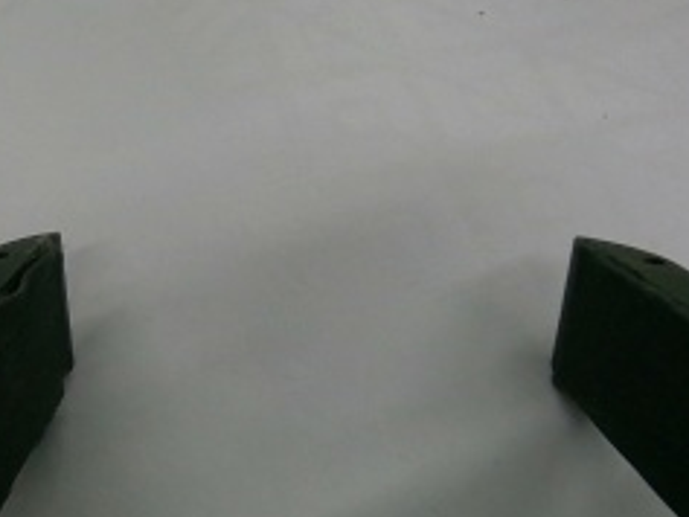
The offset in depth of the point at (527, 190) relative to the point at (577, 283) is 7 cm.
The offset in depth of the point at (53, 155) relative to the point at (216, 422) is 2 cm.
The offset in depth of the point at (103, 97) relative to the point at (65, 506) is 5 cm.
Along the camera's viewing axis, the point at (614, 477) is 15 cm out.
The vector from the point at (53, 155) to the point at (65, 506) has a length of 9 cm.
